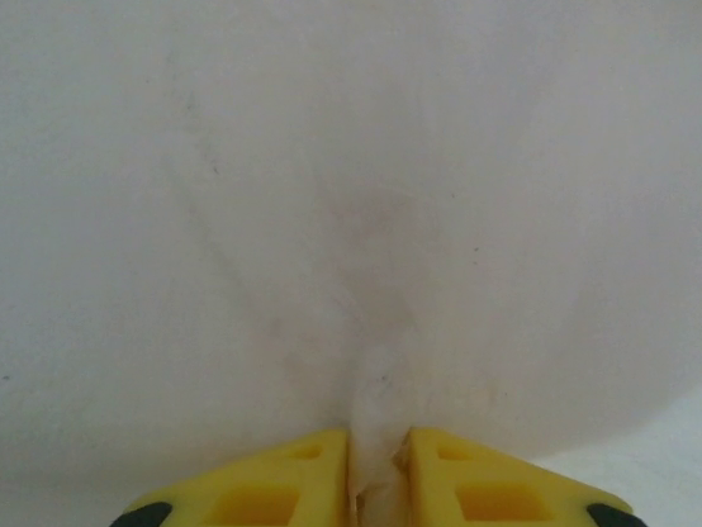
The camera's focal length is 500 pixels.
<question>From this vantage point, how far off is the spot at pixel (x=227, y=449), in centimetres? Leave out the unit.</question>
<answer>8.3</answer>
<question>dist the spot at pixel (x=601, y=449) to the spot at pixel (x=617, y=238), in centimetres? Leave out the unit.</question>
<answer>3.9</answer>
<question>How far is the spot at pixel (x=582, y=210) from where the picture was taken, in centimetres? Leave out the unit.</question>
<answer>9.0</answer>
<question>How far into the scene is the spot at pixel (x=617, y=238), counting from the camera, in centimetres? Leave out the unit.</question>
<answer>9.1</answer>
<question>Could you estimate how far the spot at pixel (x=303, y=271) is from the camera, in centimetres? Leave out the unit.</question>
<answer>8.3</answer>
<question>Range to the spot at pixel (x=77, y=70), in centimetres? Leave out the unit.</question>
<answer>8.0</answer>
